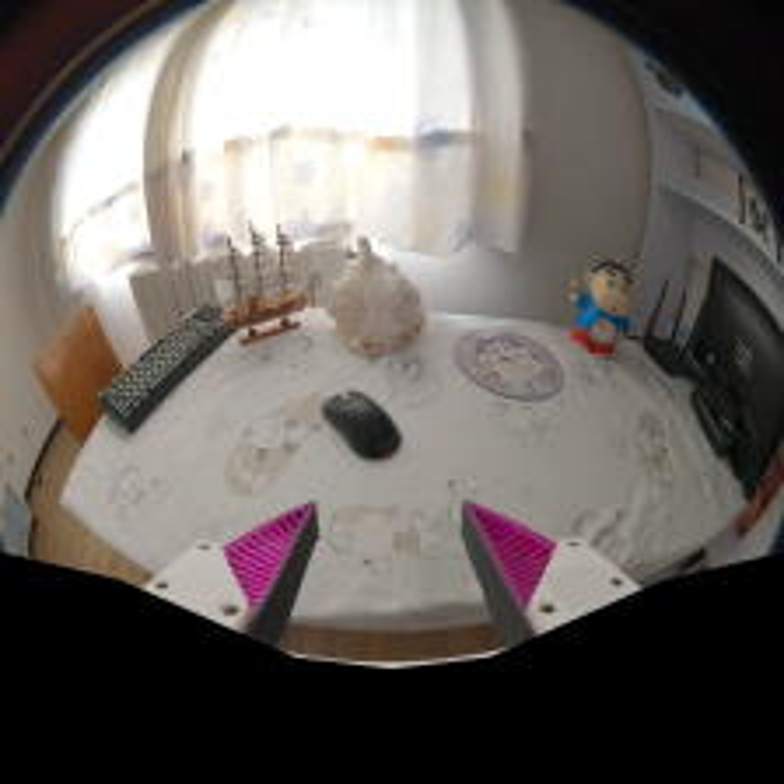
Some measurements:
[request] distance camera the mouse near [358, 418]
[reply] about 40.2 centimetres
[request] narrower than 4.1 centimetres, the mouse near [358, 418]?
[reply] no
